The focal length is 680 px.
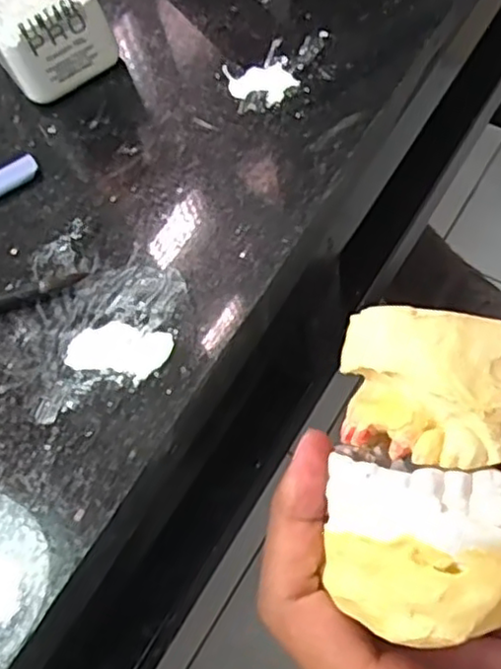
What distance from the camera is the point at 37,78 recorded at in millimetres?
260

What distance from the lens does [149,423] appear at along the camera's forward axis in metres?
0.211

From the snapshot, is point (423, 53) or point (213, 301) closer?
point (213, 301)

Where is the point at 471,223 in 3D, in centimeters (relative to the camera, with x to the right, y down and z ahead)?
(45.4, -22.6, 136.3)

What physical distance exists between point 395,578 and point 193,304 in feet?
0.373

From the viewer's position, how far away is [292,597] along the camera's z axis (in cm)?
16.6

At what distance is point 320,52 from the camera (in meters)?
0.264

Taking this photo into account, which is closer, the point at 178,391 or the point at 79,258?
the point at 178,391

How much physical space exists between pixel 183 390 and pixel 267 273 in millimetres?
48

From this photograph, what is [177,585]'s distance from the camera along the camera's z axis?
31.5cm

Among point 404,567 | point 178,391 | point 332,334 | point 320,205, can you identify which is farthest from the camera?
point 332,334

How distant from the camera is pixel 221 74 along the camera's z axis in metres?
0.267

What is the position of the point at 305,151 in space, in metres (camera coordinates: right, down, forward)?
(0.020, -0.066, 0.246)

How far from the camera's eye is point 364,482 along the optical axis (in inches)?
6.14

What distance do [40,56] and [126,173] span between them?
51mm

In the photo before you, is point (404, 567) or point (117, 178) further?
point (117, 178)

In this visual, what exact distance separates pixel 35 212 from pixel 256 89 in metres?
0.094

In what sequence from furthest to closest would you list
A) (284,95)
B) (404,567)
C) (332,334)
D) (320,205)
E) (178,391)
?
1. (332,334)
2. (284,95)
3. (320,205)
4. (178,391)
5. (404,567)

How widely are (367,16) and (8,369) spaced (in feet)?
0.621

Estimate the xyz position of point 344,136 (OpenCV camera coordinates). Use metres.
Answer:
(0.034, -0.071, 0.246)

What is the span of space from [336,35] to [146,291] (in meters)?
0.128

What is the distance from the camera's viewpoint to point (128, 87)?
27.3cm

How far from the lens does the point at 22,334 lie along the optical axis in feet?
0.758
